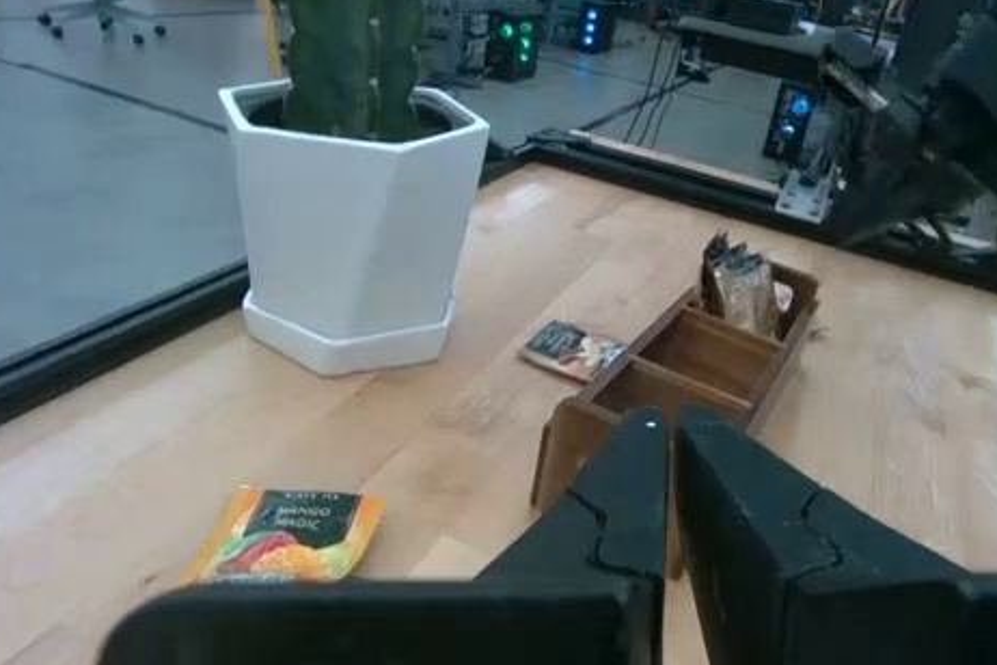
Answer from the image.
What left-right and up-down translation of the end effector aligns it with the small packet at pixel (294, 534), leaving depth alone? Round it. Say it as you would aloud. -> left fourteen centimetres, then down thirteen centimetres
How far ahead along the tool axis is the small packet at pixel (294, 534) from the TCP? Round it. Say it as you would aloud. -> fourteen centimetres
